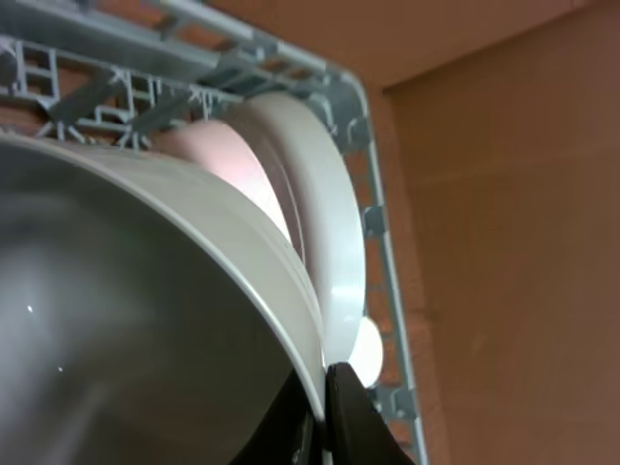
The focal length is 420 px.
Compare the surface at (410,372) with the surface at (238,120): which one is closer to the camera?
The surface at (238,120)
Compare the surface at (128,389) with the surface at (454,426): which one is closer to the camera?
The surface at (128,389)
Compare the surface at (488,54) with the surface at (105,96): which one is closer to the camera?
The surface at (105,96)
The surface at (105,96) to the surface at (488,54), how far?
56.2 cm
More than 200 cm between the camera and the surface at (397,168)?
No
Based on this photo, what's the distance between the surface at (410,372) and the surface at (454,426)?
33.5 cm
